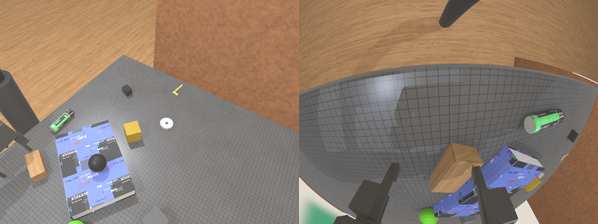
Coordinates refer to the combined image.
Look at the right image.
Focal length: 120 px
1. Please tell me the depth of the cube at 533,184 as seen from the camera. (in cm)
approx. 19.4 cm
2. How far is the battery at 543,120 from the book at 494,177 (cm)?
approx. 9.1 cm
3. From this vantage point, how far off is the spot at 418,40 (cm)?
approx. 70.0 cm
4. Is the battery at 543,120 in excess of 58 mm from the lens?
yes
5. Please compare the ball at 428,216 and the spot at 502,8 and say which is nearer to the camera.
the ball at 428,216
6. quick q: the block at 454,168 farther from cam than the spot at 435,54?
no
